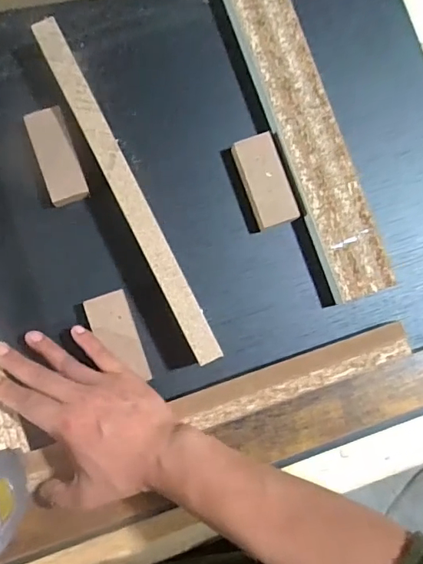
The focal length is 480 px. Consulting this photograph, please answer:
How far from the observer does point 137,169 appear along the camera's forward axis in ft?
1.421

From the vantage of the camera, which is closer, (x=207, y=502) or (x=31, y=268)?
(x=207, y=502)

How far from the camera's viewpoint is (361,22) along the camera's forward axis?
47.6 cm

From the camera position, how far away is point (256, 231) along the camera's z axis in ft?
1.401

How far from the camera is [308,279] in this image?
0.425 metres

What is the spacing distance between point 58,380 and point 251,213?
0.708 feet

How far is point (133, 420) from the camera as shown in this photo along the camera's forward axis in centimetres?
35.0

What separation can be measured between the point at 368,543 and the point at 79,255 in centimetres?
31.3

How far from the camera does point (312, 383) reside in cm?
39.8

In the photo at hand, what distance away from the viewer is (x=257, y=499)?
301 millimetres

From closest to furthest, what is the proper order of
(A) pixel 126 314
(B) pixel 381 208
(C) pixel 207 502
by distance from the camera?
1. (C) pixel 207 502
2. (A) pixel 126 314
3. (B) pixel 381 208

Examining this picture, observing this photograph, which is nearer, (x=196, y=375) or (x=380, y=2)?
(x=196, y=375)

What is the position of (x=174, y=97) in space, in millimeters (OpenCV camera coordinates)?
(-34, -168, 441)

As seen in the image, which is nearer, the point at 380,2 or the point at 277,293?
the point at 277,293

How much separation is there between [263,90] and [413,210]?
0.584ft

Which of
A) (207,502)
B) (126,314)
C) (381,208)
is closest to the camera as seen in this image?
(207,502)

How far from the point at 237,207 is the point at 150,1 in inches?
8.16

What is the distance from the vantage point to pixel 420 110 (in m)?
0.462

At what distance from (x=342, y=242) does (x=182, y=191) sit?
0.489 feet

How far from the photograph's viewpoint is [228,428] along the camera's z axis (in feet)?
1.303

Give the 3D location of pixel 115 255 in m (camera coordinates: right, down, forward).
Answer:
(-0.086, -0.023, 0.428)

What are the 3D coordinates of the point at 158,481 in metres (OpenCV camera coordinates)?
(-0.037, 0.139, 0.326)

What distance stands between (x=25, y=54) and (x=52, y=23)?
0.152 ft
